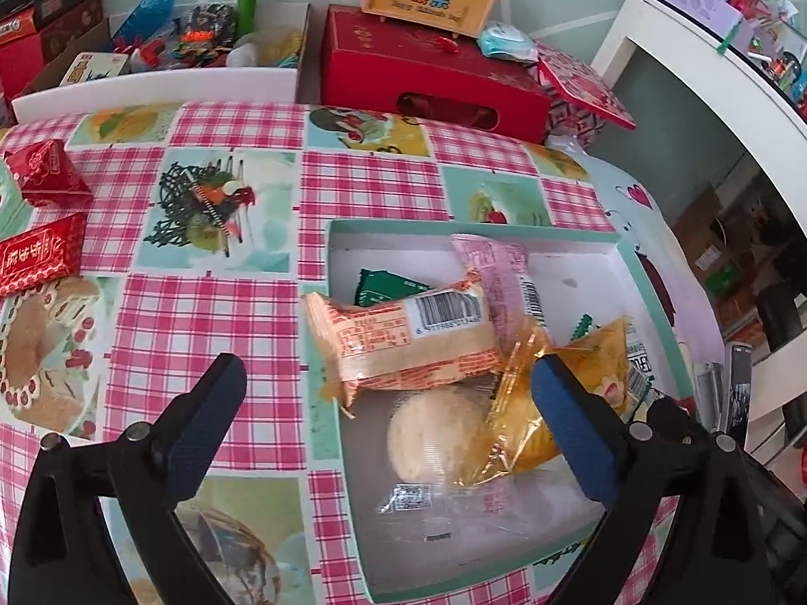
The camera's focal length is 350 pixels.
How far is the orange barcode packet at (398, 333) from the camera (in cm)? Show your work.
Real size ≈ 8.6 cm
Edge pixels: (321, 352), (488, 313)
Size in the image = √((488 − 321)² + (352 − 313)²) = 171 px
Depth = focal length × real size ÷ size in the image = 350 × 8.6 ÷ 171 = 17.6 cm
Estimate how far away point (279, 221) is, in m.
0.257
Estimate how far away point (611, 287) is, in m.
0.296
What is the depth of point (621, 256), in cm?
30.7
